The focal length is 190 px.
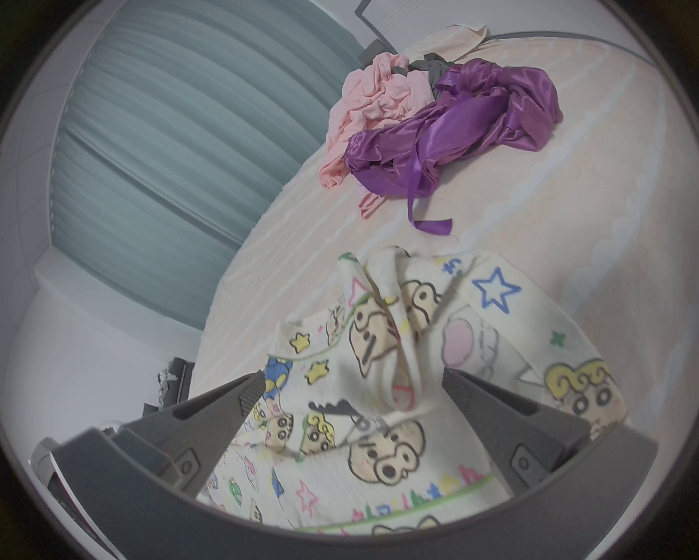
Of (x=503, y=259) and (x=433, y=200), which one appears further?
(x=433, y=200)

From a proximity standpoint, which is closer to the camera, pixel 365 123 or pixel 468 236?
pixel 468 236

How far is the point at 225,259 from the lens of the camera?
5.049 feet

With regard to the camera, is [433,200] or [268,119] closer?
[433,200]

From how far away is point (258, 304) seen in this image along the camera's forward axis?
1.244 feet

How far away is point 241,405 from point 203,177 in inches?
64.86

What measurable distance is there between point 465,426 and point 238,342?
0.44m

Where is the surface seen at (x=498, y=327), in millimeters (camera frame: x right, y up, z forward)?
(82, -26, 86)

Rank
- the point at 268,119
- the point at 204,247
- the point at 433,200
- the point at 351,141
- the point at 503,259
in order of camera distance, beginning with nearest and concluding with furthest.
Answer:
the point at 503,259 → the point at 433,200 → the point at 351,141 → the point at 268,119 → the point at 204,247

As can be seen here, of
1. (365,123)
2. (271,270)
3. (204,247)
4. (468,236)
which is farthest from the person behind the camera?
(204,247)

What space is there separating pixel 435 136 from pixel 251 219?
5.118 feet

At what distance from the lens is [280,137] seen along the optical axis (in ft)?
3.44

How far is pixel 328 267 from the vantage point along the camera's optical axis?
240 millimetres

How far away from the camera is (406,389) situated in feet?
0.30

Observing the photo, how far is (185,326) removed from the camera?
6.247 ft

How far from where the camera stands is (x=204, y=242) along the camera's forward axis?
4.525 feet

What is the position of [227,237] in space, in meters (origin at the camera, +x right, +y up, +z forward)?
(-1.036, 0.363, 1.418)

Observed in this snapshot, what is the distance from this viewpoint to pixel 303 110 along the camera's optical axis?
3.169 ft

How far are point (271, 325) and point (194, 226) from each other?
5.289ft

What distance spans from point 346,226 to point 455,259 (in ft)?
0.59

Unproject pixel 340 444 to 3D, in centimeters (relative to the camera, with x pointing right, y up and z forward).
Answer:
(-0.6, -11.6, 10.8)

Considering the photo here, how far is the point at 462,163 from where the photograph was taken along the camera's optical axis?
157mm

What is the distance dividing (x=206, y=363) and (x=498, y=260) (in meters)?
0.87
